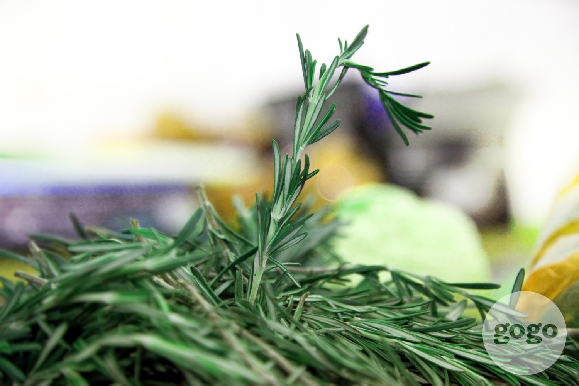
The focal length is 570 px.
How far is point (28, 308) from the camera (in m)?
0.182
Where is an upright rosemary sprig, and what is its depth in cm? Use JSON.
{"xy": [310, 134], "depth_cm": 21.6}
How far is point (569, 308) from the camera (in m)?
0.249
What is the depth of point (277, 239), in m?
0.207
